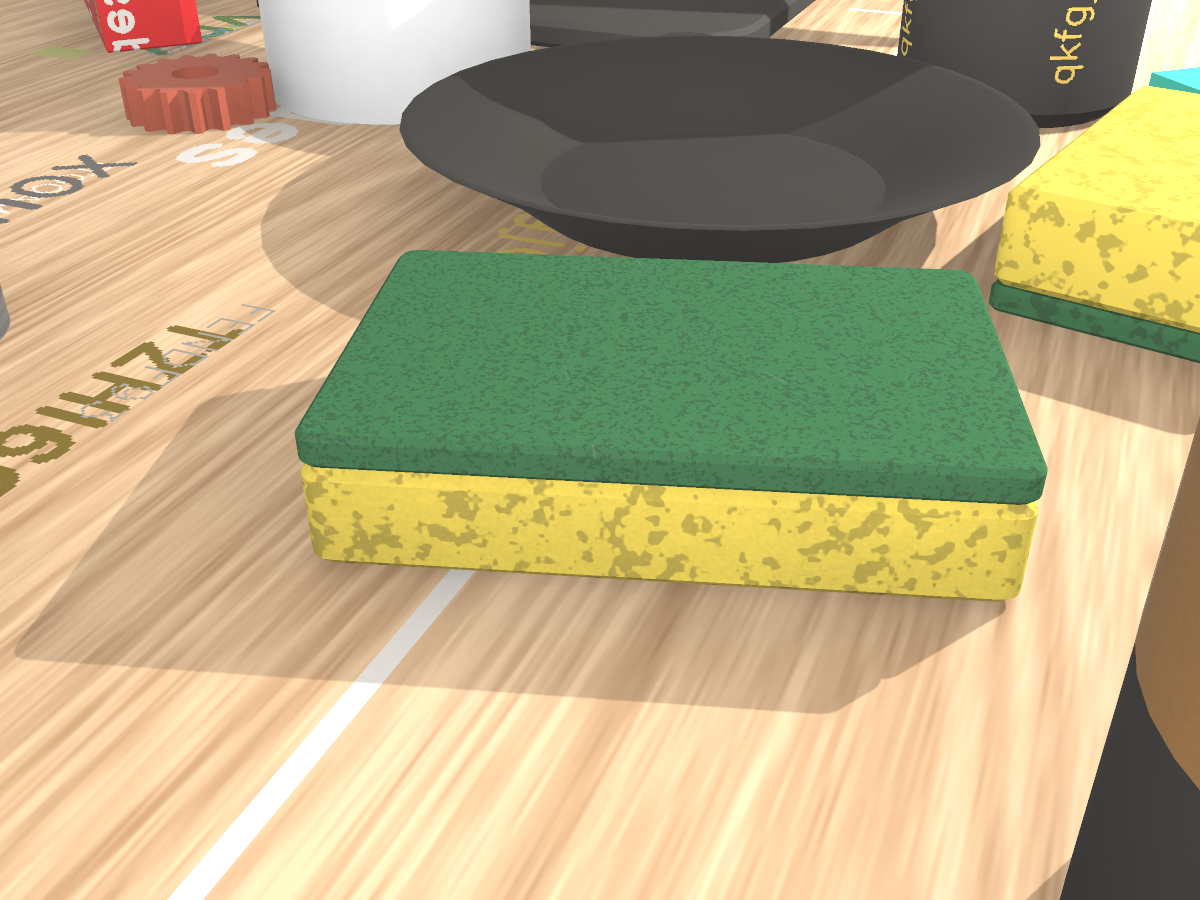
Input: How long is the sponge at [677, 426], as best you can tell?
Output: 10.9 centimetres
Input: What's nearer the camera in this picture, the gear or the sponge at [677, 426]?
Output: the sponge
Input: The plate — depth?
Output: 36.0 centimetres
